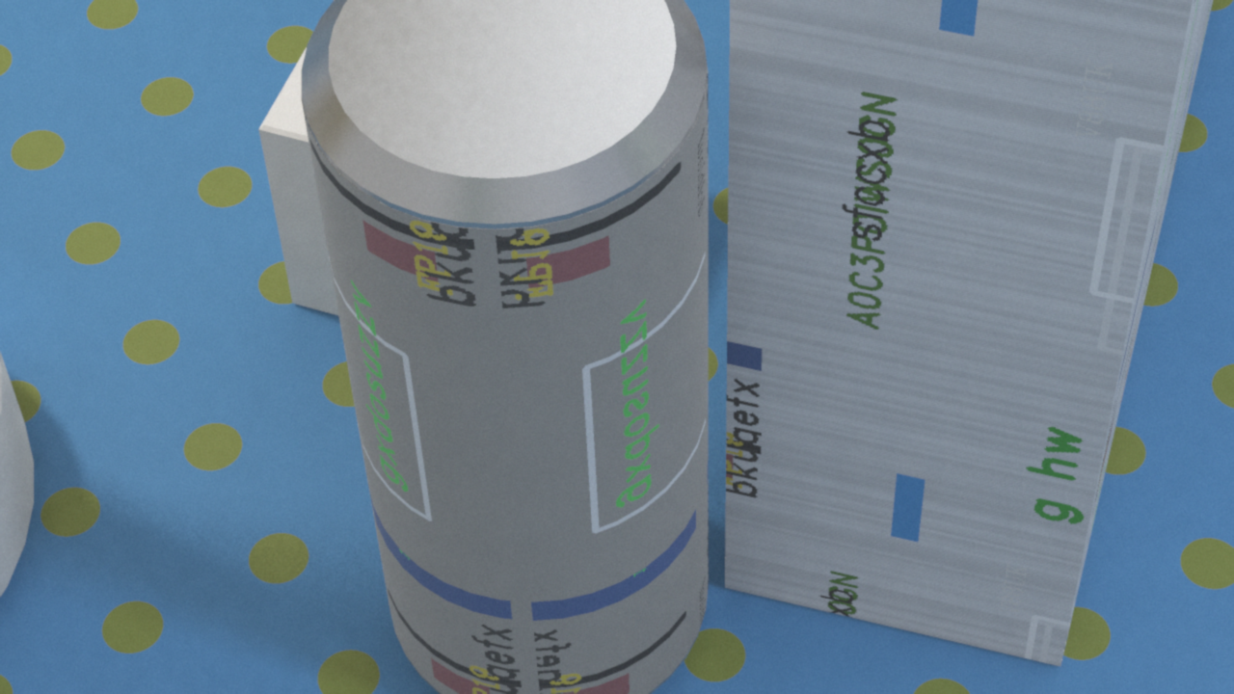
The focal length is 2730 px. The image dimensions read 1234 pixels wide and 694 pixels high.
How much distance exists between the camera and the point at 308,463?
47.7cm

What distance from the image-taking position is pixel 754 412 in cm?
41.7

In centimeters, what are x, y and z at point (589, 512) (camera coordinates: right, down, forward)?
(-0.4, 2.4, 39.3)

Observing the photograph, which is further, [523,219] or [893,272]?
[893,272]

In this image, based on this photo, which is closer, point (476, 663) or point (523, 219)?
point (523, 219)

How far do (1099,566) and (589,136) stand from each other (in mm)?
158

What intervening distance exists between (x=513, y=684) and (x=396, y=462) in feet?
0.174

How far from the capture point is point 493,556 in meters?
0.400

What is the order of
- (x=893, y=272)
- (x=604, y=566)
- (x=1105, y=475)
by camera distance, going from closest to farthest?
(x=893, y=272), (x=604, y=566), (x=1105, y=475)

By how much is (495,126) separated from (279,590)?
0.143 meters

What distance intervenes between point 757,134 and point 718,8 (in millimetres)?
180

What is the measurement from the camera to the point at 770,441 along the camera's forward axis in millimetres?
422

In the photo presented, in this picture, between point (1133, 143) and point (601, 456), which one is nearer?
point (1133, 143)

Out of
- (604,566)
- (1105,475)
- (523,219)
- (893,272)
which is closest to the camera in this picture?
(523,219)

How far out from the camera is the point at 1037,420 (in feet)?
1.306

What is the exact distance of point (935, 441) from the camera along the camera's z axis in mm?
409

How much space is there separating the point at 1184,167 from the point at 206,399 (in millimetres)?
187

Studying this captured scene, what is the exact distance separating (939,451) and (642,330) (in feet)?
0.215

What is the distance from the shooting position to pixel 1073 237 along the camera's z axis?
0.365m

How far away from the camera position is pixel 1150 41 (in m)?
0.333

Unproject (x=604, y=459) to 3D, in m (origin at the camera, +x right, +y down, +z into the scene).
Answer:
(-0.002, 0.016, 0.384)

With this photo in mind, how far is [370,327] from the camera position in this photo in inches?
14.56

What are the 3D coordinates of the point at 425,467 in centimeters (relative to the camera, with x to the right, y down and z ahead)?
(-2.7, 1.7, 38.8)
